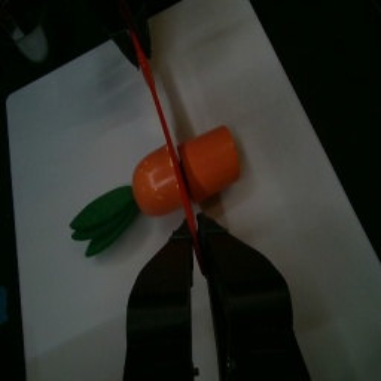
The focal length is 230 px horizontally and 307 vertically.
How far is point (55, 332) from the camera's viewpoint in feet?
0.550

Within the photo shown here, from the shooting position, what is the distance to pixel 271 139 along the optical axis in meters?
0.182

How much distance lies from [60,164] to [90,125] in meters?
0.035

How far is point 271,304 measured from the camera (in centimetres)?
7.1

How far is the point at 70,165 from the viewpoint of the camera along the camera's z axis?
0.196 meters

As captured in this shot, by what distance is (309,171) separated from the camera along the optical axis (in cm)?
17.4

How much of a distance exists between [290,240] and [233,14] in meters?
0.160

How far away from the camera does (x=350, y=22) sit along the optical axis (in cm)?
19.9

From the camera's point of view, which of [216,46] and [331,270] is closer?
[331,270]

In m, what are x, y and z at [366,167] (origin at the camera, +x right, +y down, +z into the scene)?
(0.130, -0.014, 0.170)

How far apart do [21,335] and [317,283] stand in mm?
213

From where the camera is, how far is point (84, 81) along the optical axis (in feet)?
0.701

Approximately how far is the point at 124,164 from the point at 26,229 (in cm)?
8.8

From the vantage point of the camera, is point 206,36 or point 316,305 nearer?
point 316,305

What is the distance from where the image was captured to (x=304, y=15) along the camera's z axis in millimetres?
205

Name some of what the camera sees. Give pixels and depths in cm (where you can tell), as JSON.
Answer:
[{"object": "white board", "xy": [90, 149], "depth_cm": 19.8}, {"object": "carrot", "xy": [186, 167]}]

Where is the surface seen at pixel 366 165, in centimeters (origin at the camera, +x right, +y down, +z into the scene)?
(13.0, -1.5, 17.1)
